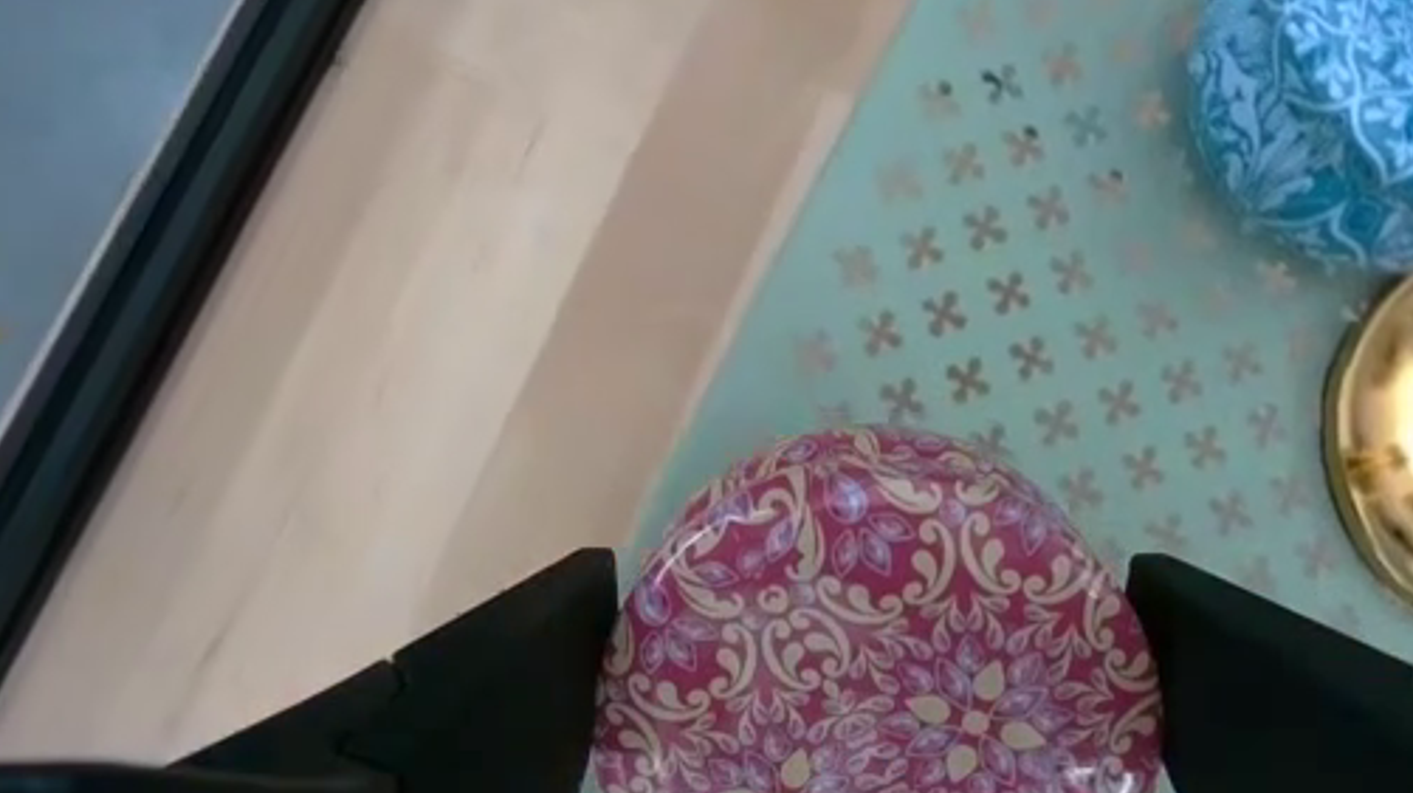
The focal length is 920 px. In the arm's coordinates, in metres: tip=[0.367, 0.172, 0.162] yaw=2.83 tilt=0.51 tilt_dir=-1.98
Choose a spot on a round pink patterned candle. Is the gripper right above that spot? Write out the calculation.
Round pink patterned candle: pixel (878, 664)
Where the gripper would land: (868, 591)
Error right in the image ≈ -0.001 m
Error up in the image ≈ -0.008 m
Image right, in the arm's axes = (cos(yaw), sin(yaw)) = (cos(2.83), sin(2.83)) = (-0.952, 0.307)
Image up, in the arm's axes = (-sin(yaw), cos(yaw)) = (-0.307, -0.952)
Move = error right * image right + error up * image up = -0.001 * (-0.952, 0.307) + (-0.008) * (-0.307, -0.952) = (0.003, 0.007) m
New position = tip + move = (0.367, 0.172) + (0.003, 0.007) = (0.370, 0.179) m
Length of the move = sqrt(0.003^2 + 0.007^2) = 0.008 m
Lined up (within 0.02 m)? 0.008 < 0.02, so yes
